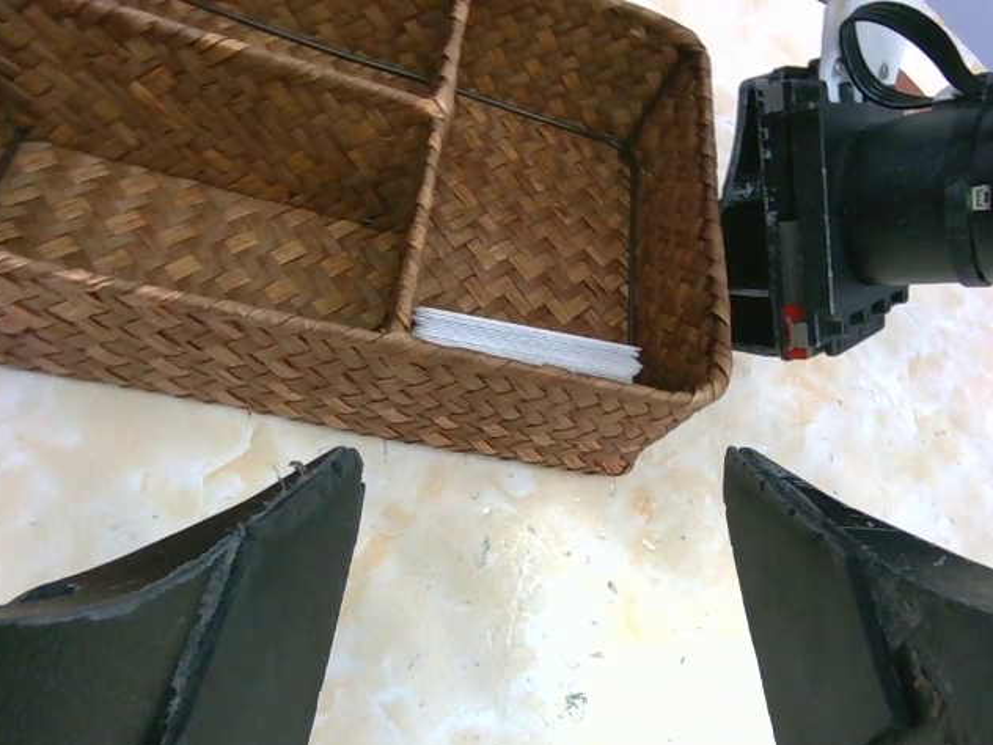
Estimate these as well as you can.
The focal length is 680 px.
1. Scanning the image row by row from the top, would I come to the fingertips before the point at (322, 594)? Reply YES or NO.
YES.
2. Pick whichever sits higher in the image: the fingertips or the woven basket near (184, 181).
The woven basket near (184, 181).
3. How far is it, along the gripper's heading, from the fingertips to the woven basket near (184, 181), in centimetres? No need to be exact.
15 centimetres.
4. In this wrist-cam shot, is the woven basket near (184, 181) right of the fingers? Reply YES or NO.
NO.
